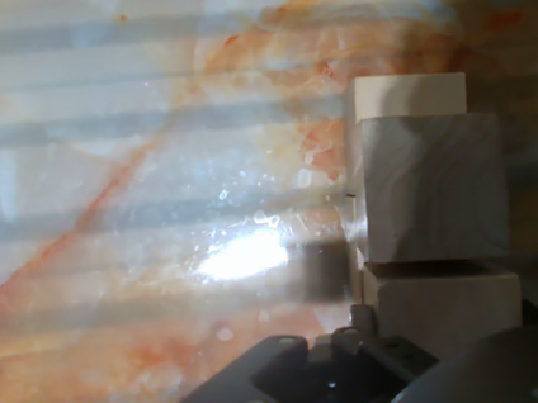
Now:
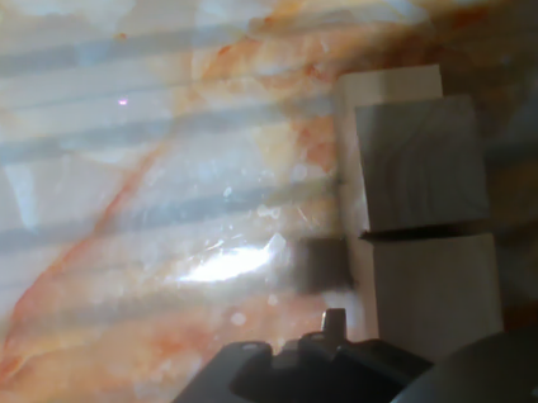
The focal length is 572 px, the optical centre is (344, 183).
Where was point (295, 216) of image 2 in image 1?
[294, 225]
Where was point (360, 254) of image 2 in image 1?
[364, 275]
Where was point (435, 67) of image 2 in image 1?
[461, 76]
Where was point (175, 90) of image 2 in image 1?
[174, 80]
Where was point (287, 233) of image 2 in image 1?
[285, 244]
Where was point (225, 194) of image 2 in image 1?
[220, 197]
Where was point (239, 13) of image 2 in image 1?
[249, 0]
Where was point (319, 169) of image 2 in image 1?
[324, 176]
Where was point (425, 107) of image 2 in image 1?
[445, 122]
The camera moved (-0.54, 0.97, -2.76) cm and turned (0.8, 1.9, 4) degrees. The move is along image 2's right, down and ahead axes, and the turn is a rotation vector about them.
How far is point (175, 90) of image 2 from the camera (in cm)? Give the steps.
In image 1: (174, 80)
Lens distortion: small
Without the rotation = (174, 80) rotated by (-0.8, -1.9, -4) degrees = (147, 100)
Disparity in x = 147 - 175 = -28 px
Pixels from centre = 147 - 344 = -197 px
Depth = (focal length * move right - pixels from centre * move ahead) / disparity = (572 * (-0.54) - (-197) * (-2.76)) / (-28) = (-308.88 - 543.72) / (-28) = -852.6 / (-28) = 30.4 cm
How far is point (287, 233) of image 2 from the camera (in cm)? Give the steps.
In image 1: (285, 244)
Lens distortion: small
Without the rotation = (285, 244) rotated by (-0.8, -1.9, -4) degrees = (270, 257)
Disparity in y = 257 - 233 = 24 px
Pixels from centre = 257 - 183 = 74 px
Depth = (focal length * move down - pixels from centre * move ahead) / disparity = (572 * 0.97 - 74 * (-2.76)) / 24 = (554.84 - (-204.24)) / 24 = 759.08 / 24 = 31.6 cm
